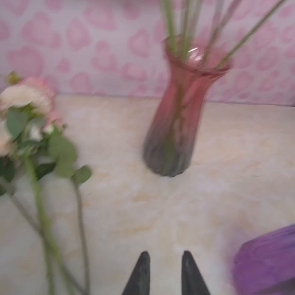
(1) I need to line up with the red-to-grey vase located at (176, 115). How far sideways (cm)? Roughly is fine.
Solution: 2 cm right
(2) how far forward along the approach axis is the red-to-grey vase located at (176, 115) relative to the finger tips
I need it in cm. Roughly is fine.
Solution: 23 cm
